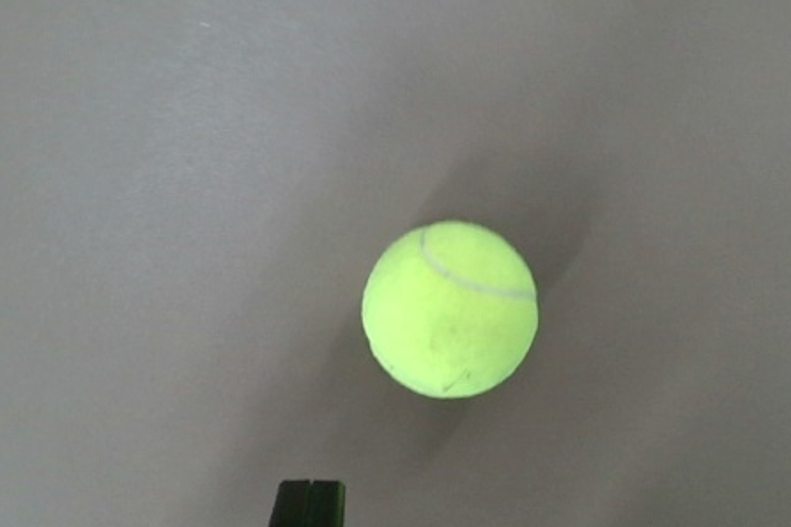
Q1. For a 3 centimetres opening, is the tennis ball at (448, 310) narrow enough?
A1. No

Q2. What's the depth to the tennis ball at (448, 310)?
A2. 8.8 inches

